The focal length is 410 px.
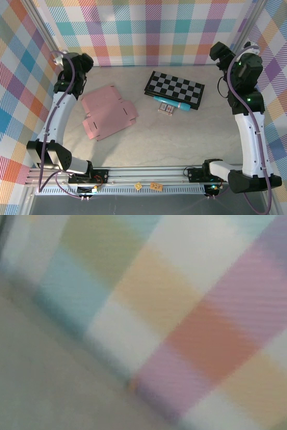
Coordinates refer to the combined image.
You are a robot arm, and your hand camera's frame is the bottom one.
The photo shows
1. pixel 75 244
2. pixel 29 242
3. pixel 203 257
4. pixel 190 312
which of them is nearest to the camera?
pixel 203 257

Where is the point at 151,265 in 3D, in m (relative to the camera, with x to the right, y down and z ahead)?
(0.010, -0.063, 0.472)

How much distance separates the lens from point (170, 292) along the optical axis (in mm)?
475

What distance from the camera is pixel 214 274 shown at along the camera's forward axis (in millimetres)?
437

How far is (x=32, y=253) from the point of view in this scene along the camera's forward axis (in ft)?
1.815

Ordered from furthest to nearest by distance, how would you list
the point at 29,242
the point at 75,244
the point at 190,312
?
the point at 29,242 → the point at 75,244 → the point at 190,312

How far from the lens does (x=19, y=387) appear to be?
0.475m

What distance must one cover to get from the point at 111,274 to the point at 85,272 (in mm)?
38

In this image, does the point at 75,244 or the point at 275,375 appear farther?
the point at 75,244

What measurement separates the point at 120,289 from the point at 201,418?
203 millimetres

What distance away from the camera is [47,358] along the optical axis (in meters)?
0.515

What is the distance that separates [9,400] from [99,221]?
220 millimetres

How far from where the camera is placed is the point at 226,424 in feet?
1.720

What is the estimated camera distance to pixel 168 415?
21.93 inches

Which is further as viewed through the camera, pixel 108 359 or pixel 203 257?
pixel 108 359

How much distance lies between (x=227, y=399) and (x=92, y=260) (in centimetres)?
23.8

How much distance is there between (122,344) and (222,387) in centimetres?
14.4

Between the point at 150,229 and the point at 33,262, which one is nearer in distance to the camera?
the point at 150,229

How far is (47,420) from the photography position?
1.525 feet

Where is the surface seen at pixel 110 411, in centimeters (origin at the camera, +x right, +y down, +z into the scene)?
(-4.0, 11.2, 51.0)

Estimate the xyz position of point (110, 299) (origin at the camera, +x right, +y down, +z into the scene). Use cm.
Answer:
(-3.9, -2.7, 52.5)

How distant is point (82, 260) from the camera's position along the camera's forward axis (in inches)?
20.41

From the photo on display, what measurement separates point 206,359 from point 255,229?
0.172m
